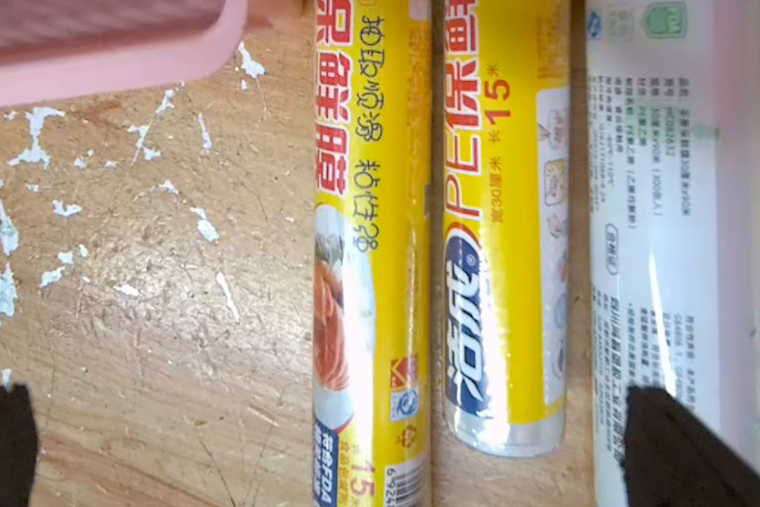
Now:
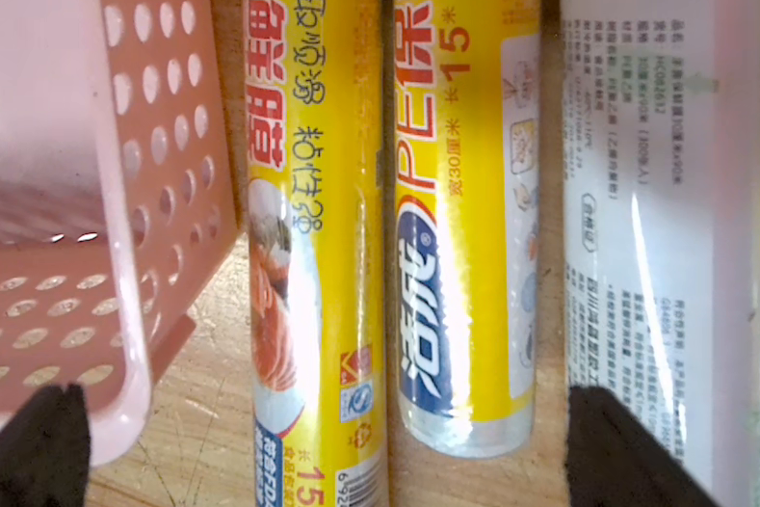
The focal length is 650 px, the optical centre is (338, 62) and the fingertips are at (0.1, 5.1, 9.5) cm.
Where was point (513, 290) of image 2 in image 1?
[547, 306]
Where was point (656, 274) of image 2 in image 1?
[668, 293]
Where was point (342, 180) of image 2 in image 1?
[395, 208]
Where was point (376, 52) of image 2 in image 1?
[426, 99]
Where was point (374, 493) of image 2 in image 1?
[419, 491]
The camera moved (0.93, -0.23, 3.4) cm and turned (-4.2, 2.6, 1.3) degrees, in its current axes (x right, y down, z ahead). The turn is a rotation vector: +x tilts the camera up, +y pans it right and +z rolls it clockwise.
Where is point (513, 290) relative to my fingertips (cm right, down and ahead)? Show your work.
In image 1: (547, 306)
Lens distortion: small, but non-square pixels can throw off triangulation
Depth by eye ~ 17.0 cm
Right of the camera ~ 4.6 cm
Down from the camera ~ 5.6 cm
From the fingertips = (right, down, depth) - fingertips = (4.6, 5.6, 17.0) - (0.1, 5.1, 9.5) = (4.5, 0.5, 7.5) cm
Between the fingers? no
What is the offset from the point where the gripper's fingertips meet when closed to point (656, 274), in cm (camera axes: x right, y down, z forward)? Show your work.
In image 1: (668, 293)
Lens distortion: small
Without the rotation = (668, 293) rotated by (4.2, -2.6, -1.3) degrees = (629, 229)
Parallax in y = 229 - 274 = -45 px
Pixels from centre = 229 - 62 = 167 px
Depth = (focal length * move down - pixels from centre * move ahead) / parallax = (650 * (-0.23) - 167 * 3.4) / (-45) = (-149.5 - 567.8) / (-45) = -717.3 / (-45) = 15.9 cm
Right of the camera ~ 7.9 cm
Down from the camera ~ 4.9 cm
From the fingertips = (right, down, depth) - fingertips = (7.9, 4.9, 15.9) - (0.1, 5.1, 9.5) = (7.8, -0.2, 6.4) cm
Between the fingers? no
